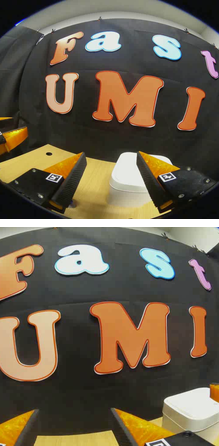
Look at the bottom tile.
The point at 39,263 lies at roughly 47 centimetres from the camera.
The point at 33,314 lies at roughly 45 centimetres from the camera.
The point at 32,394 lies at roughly 42 centimetres from the camera.
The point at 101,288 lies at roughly 51 centimetres from the camera.
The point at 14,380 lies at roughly 41 centimetres from the camera.
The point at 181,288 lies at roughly 60 centimetres from the camera.
